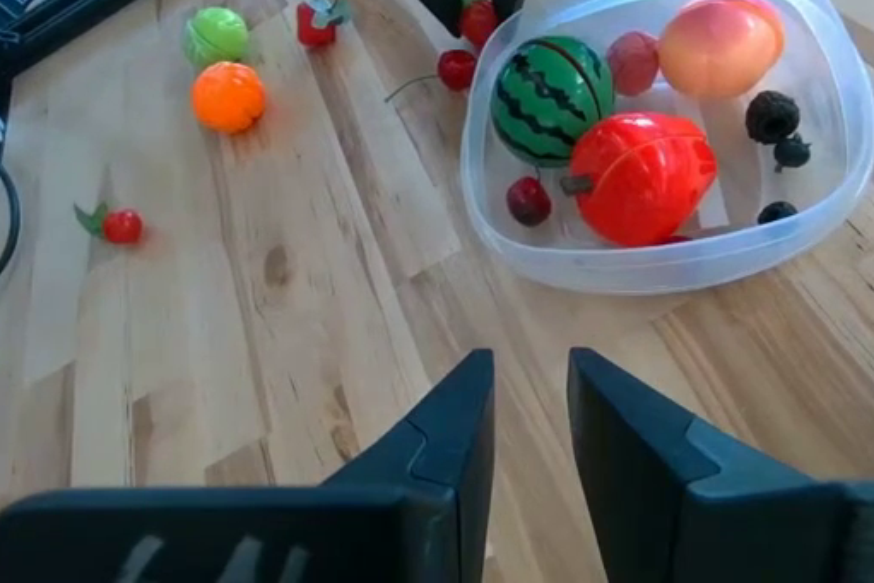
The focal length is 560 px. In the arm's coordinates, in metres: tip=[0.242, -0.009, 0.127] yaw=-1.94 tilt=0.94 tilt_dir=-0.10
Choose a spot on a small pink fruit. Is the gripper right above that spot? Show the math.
Small pink fruit: at (631, 60)
Where the gripper would land: (628, 490)
Error right in the picture ≈ 0.033 m
Error up in the picture ≈ 0.214 m
Picture right, in the arm's axes = (cos(yaw), sin(yaw)) = (cos(-1.94), sin(-1.94)) = (-0.361, -0.933)
Picture up, in the arm's axes = (-sin(yaw), cos(yaw)) = (0.933, -0.361)
Move = error right × picture right + error up × picture up = 0.033 × (-0.361, -0.933) + 0.214 × (0.933, -0.361) = (0.188, -0.108) m
Goal = tip + move = (0.242, -0.009) + (0.188, -0.108) = (0.430, -0.117) m
Length of the move = √(0.188² + (-0.108)²) = 0.217 m
Lined up (within 0.02 m)? 0.217 ≥ 0.02, so no
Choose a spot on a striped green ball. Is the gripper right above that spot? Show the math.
Striped green ball: at (555, 98)
Where the gripper would land: (628, 490)
Error right in the picture ≈ -0.006 m
Error up in the picture ≈ 0.174 m
Picture right, in the arm's axes = (cos(yaw), sin(yaw)) = (cos(-1.94), sin(-1.94)) = (-0.361, -0.933)
Picture up, in the arm's axes = (-sin(yaw), cos(yaw)) = (0.933, -0.361)
Move = error right × picture right + error up × picture up = -0.006 × (-0.361, -0.933) + 0.174 × (0.933, -0.361) = (0.165, -0.057) m
Goal = tip + move = (0.242, -0.009) + (0.165, -0.057) = (0.407, -0.066) m
Length of the move = √(0.165² + (-0.057)²) = 0.175 m
Lined up (within 0.02 m)? 0.175 ≥ 0.02, so no
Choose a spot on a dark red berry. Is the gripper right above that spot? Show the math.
Dark red berry: at (525, 202)
Where the gripper would land: (628, 490)
Error right in the picture ≈ -0.031 m
Error up in the picture ≈ 0.139 m
Picture right, in the arm's axes = (cos(yaw), sin(yaw)) = (cos(-1.94), sin(-1.94)) = (-0.361, -0.933)
Picture up, in the arm's axes = (-sin(yaw), cos(yaw)) = (0.933, -0.361)
Move = error right × picture right + error up × picture up = -0.031 × (-0.361, -0.933) + 0.139 × (0.933, -0.361) = (0.141, -0.021) m
Goal = tip + move = (0.242, -0.009) + (0.141, -0.021) = (0.383, -0.030) m
Length of the move = √(0.141² + (-0.021)²) = 0.143 m
Lined up (within 0.02 m)? 0.143 ≥ 0.02, so no
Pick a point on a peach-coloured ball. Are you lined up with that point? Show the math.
Peach-coloured ball: at (722, 45)
Where the gripper would land: (628, 490)
Error right in the picture ≈ 0.073 m
Error up in the picture ≈ 0.184 m
Picture right, in the arm's axes = (cos(yaw), sin(yaw)) = (cos(-1.94), sin(-1.94)) = (-0.361, -0.933)
Picture up, in the arm's axes = (-sin(yaw), cos(yaw)) = (0.933, -0.361)
Move = error right × picture right + error up × picture up = 0.073 × (-0.361, -0.933) + 0.184 × (0.933, -0.361) = (0.145, -0.135) m
Goal = tip + move = (0.242, -0.009) + (0.145, -0.135) = (0.387, -0.144) m
Length of the move = √(0.145² + (-0.135)²) = 0.198 m
Lined up (within 0.02 m)? 0.198 ≥ 0.02, so no
